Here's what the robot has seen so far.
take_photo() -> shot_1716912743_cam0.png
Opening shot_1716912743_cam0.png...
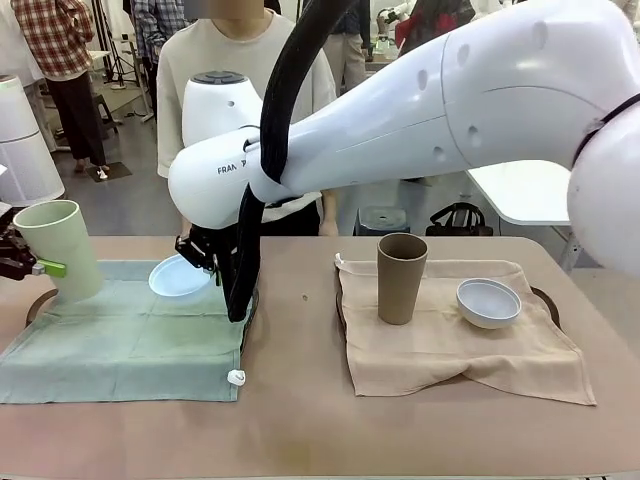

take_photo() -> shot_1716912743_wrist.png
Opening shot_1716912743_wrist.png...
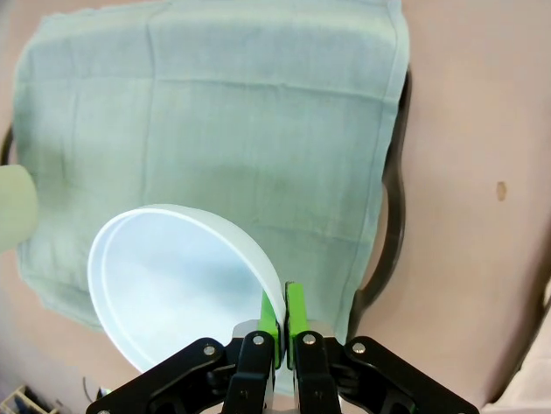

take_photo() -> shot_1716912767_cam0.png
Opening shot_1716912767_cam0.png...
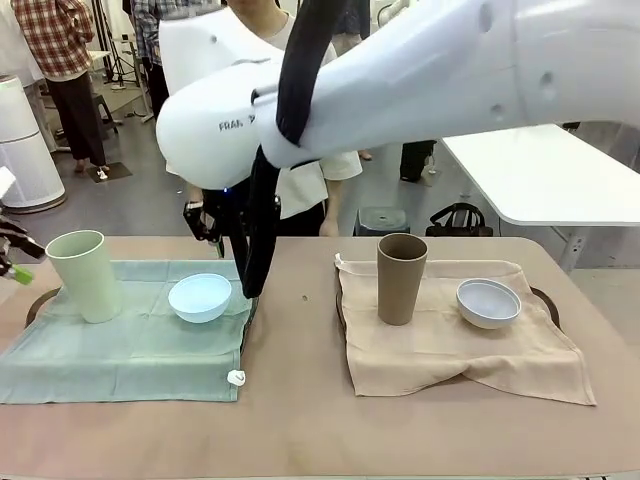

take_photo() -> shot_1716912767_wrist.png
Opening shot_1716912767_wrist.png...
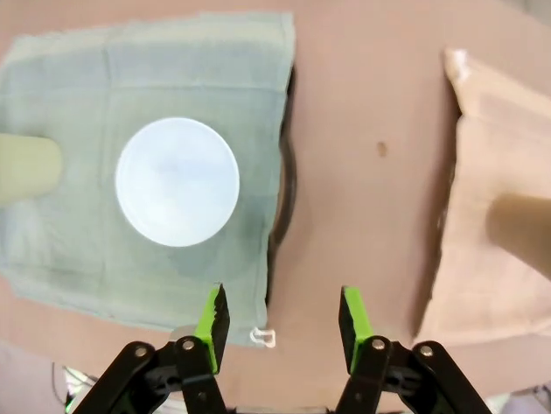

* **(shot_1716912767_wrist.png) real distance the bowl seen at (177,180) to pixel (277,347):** 9.0 in
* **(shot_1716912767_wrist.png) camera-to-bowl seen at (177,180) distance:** 10.5 in
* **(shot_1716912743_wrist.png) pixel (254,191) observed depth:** 9.6 in
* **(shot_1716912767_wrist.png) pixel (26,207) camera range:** 12.7 in
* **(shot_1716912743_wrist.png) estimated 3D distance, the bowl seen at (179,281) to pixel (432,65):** 9.0 in
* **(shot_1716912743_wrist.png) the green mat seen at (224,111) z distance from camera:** 9.2 in
